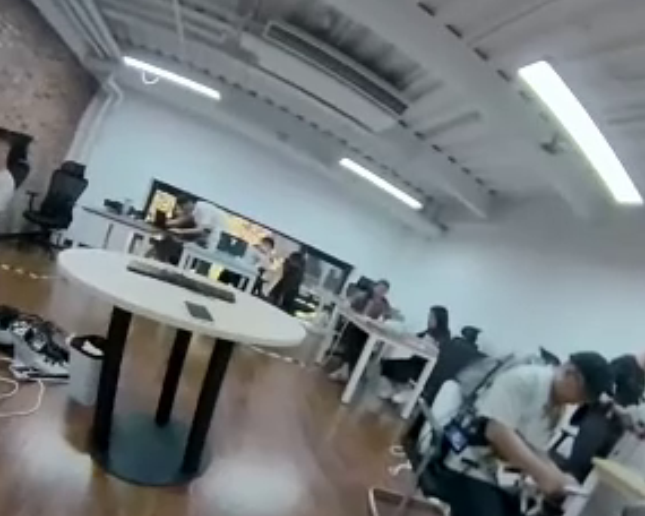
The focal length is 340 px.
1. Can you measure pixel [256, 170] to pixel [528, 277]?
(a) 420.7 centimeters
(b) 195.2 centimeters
(a)
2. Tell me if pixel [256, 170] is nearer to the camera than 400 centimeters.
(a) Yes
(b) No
(b)
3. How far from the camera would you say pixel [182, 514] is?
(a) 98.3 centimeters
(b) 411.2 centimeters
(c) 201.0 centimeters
(a)
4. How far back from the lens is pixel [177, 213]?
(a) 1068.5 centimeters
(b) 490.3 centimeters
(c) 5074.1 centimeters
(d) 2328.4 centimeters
(b)
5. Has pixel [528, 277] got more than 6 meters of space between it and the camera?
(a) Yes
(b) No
(b)
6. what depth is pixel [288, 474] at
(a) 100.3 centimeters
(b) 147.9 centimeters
(b)
